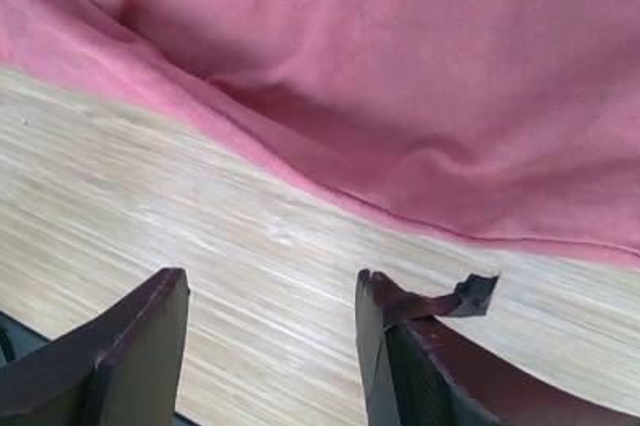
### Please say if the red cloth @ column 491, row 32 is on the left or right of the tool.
To bring the tool in line with the red cloth @ column 491, row 32, nudge it right.

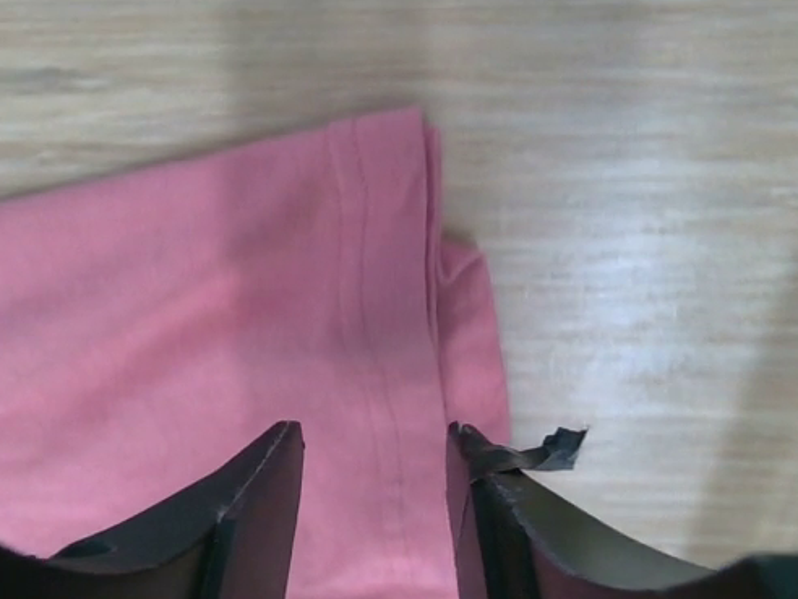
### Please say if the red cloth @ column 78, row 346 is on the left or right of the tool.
To bring the tool in line with the red cloth @ column 78, row 346, nudge it left.

